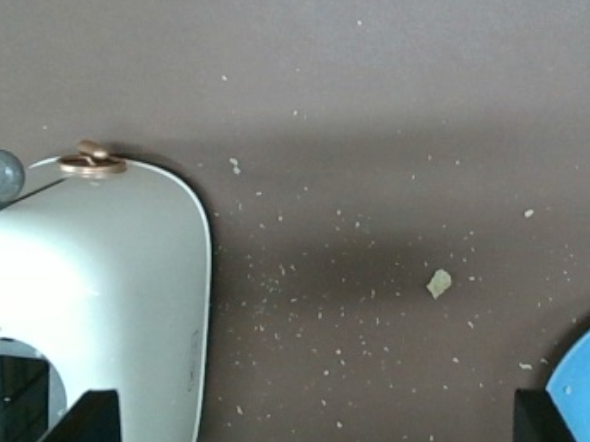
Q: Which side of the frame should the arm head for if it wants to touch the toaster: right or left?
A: left
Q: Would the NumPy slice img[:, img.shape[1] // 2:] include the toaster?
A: no
